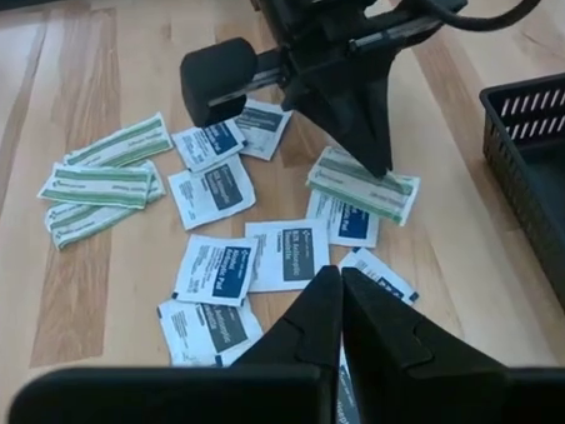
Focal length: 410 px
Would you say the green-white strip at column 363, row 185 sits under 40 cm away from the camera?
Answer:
yes
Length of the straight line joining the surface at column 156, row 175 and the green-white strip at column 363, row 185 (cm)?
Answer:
Looks like 15.7 cm.
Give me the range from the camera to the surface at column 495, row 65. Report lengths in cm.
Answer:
Somewhere near 33.5 cm.
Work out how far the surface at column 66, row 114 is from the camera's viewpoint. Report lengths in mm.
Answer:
It's roughly 368 mm from the lens.
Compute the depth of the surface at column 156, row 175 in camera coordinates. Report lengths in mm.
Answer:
318 mm.
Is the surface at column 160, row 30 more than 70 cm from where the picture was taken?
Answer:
no
